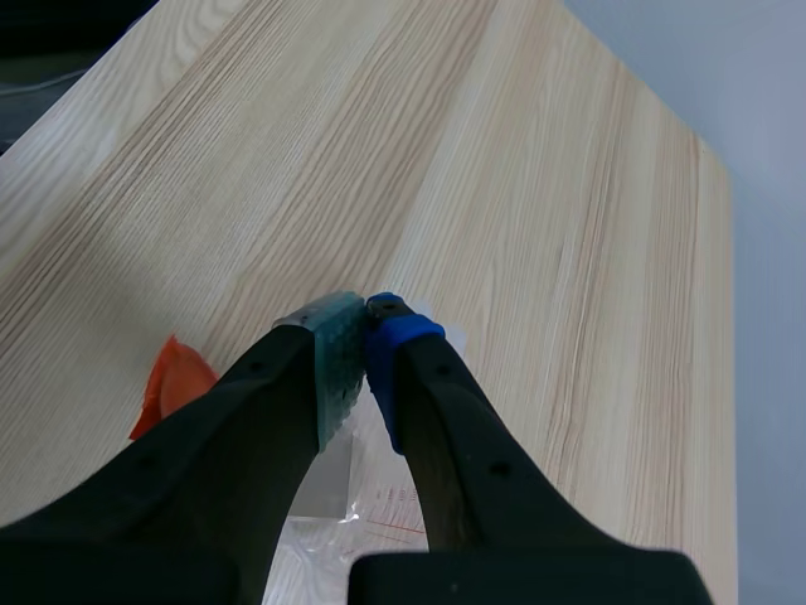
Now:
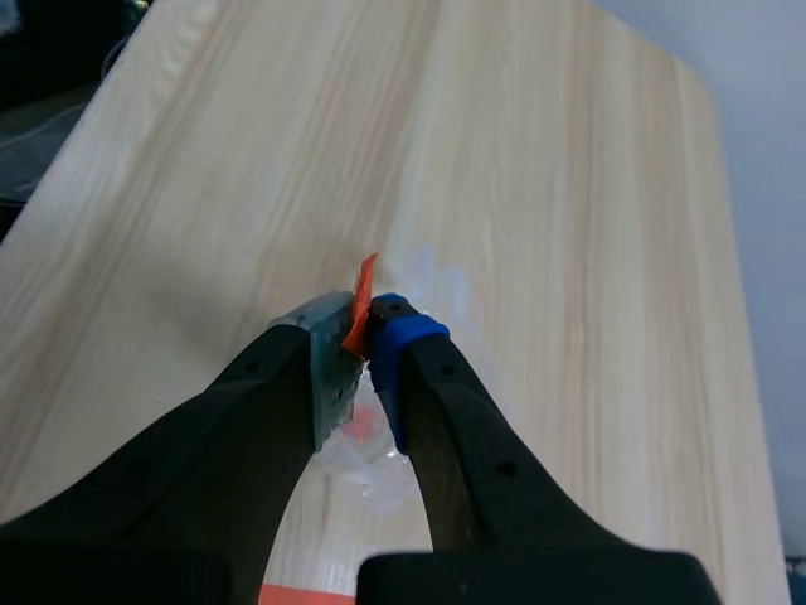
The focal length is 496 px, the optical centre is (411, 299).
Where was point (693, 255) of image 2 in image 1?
[691, 342]
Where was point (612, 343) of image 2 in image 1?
[598, 424]
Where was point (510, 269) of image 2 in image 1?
[506, 329]
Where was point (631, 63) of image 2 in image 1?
[658, 135]
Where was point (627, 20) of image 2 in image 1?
[659, 92]
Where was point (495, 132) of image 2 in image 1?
[513, 182]
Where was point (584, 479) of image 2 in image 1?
hidden
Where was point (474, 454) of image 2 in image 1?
on the gripper
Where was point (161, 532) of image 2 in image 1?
on the gripper
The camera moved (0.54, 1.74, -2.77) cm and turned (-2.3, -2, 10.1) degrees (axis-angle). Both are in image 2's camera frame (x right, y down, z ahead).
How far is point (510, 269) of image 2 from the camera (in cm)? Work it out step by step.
In image 1: (506, 329)
Lens distortion: small
With the camera's turn undone = (506, 329) rotated by (2.3, 2, -10.1) degrees = (526, 291)
Parallax in y = 291 − 269 = 22 px
Pixels from centre = 291 − 299 = -8 px
Depth = (focal length × move down − pixels from centre × move ahead) ÷ parallax = (496 × 1.74 − (-8) × (-2.77)) ÷ 22 = (863.04 − 22.16) ÷ 22 = 840.88 ÷ 22 = 38.2 cm
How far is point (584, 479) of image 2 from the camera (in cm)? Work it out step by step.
In image 1: hidden, so can't triangulate
Depth ≈ 35.1 cm
